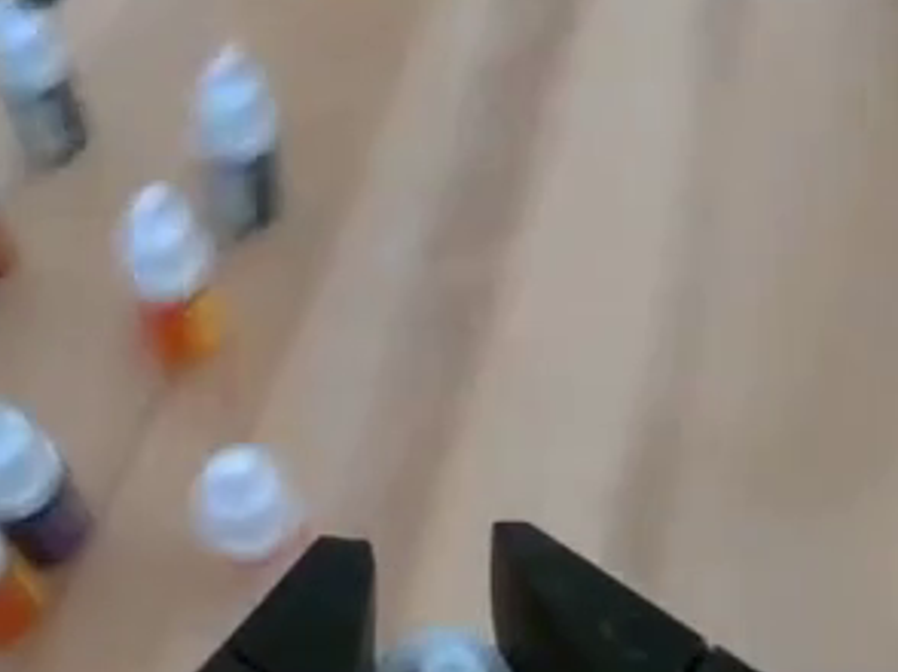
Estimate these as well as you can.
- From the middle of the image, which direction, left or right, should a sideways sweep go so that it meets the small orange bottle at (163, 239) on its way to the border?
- left
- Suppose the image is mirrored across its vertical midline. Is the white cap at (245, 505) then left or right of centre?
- right
